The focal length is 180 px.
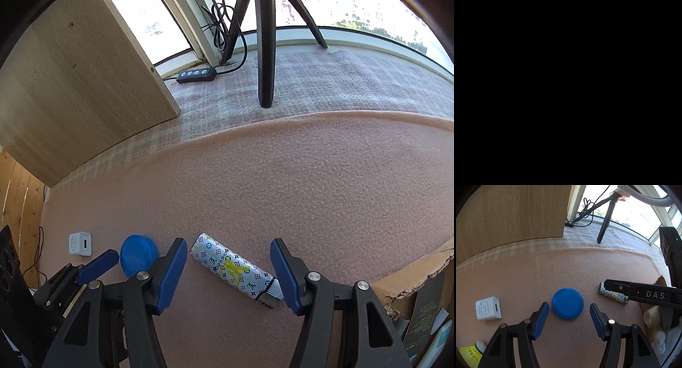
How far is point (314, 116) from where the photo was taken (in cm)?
14.7

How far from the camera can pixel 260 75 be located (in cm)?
15.5

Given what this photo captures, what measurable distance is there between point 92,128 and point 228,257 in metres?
0.293

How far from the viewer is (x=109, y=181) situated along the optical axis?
0.709 feet

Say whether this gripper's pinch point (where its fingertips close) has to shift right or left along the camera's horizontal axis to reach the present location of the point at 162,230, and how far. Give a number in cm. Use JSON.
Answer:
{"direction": "left", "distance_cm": 6.5}

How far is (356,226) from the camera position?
0.358ft

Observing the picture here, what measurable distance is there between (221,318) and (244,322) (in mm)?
19

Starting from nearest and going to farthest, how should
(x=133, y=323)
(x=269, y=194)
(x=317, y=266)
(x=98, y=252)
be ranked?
(x=133, y=323) → (x=317, y=266) → (x=269, y=194) → (x=98, y=252)

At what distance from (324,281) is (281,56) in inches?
11.43

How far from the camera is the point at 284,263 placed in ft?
0.281

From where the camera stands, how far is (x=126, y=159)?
218mm

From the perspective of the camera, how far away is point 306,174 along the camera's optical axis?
0.135 meters

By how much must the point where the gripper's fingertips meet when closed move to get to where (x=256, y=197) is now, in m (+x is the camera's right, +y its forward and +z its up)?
(0.023, 0.013, 0.036)

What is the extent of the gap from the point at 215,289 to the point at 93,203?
9.16 inches

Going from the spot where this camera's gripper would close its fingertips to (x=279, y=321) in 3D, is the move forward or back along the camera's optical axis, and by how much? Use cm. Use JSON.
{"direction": "back", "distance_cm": 2.3}

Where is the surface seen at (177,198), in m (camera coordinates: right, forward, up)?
(-0.048, 0.166, -0.002)

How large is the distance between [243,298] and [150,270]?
0.077 meters

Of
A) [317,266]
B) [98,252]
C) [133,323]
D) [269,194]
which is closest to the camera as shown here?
[133,323]

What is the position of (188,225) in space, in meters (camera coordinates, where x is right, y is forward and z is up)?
(-0.035, 0.154, -0.026)

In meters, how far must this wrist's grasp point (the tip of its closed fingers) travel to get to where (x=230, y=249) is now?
0.009

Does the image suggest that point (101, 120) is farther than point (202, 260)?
Yes

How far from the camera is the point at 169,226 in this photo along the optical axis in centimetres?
16.0

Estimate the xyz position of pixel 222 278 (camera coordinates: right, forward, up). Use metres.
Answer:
(-0.004, 0.120, -0.061)

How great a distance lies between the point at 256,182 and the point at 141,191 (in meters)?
0.129

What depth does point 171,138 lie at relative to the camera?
0.199 metres

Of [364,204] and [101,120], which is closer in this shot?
[364,204]
